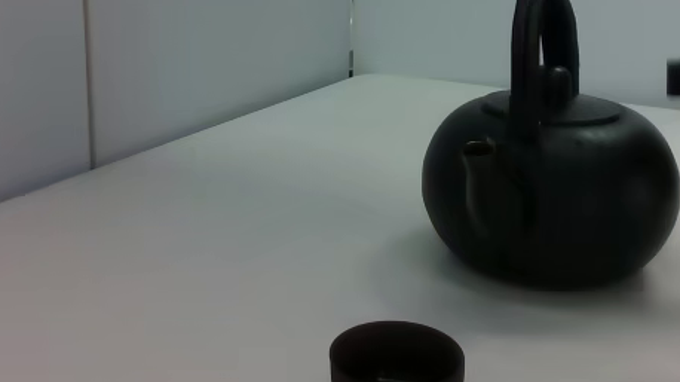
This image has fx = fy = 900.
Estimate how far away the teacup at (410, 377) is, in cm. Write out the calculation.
Actual size ≈ 4.8 cm
Opposite edges: (331, 377), (463, 377)
Size in the image = 463 - 331 = 132 px
Distance from the camera = focal length × actual size / size in the image = 900 × 4.8 / 132 = 32.7 cm
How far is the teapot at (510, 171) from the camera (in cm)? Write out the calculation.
Actual size ≈ 11.5 cm
Opposite edges: (432, 223), (616, 103)
Size in the image = √((616 - 432)² + (223 - 103)²) = 220 px
Distance from the camera = focal length × actual size / size in the image = 900 × 11.5 / 220 = 47.0 cm
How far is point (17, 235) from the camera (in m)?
0.54
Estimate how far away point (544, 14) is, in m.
0.48
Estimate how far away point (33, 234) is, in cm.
54.2
